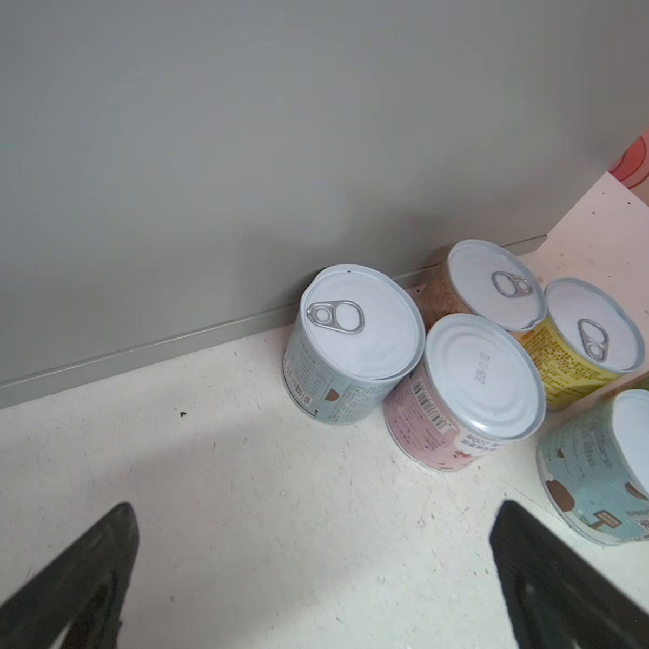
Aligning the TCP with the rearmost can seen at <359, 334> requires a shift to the right.
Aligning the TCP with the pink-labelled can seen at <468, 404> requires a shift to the right.
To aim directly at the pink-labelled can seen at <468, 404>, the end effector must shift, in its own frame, down.
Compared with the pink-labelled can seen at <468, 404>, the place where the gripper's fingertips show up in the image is lower.
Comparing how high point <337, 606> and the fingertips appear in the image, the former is lower.
